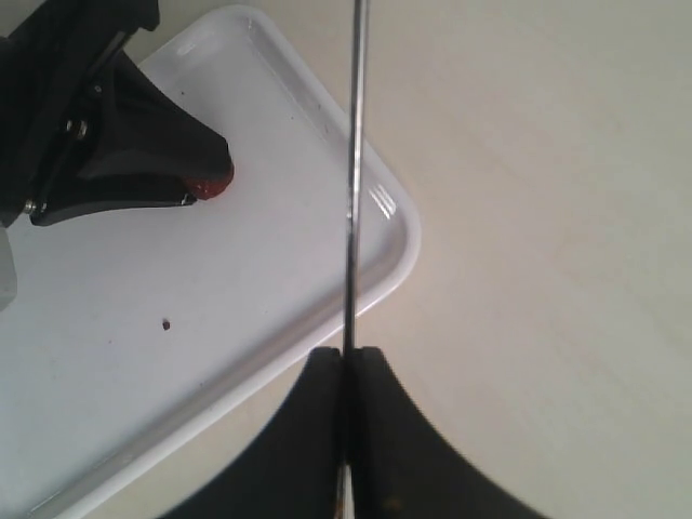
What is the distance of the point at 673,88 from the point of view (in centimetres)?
22.7

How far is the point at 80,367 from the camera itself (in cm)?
26.7

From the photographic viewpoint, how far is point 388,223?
0.794 feet

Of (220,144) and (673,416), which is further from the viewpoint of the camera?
(220,144)

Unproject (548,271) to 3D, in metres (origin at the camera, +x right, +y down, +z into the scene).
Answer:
(0.084, 0.014, 0.219)

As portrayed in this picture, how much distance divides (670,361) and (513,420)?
0.200ft

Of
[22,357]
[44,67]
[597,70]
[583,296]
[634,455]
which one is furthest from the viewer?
[22,357]

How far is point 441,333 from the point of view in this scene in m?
0.224

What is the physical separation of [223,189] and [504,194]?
5.41 inches

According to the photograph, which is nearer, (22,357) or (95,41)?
(95,41)

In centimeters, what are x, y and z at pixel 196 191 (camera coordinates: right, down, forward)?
(-7.5, -2.3, 27.0)

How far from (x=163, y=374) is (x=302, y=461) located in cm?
20.0

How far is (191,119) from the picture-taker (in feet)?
0.767

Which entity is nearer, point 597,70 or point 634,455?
point 634,455

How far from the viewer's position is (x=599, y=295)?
0.211m

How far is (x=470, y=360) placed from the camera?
0.218m

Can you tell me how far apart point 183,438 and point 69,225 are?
13.8cm

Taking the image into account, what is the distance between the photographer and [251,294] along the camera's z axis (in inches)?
9.92

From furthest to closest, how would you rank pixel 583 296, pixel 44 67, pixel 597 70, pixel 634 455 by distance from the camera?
1. pixel 597 70
2. pixel 583 296
3. pixel 634 455
4. pixel 44 67

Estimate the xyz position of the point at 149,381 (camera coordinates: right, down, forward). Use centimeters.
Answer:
(-9.2, 6.8, 25.5)

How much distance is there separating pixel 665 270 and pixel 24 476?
30.1 centimetres

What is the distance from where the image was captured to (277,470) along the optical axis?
0.071 metres

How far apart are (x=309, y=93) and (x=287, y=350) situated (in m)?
0.129
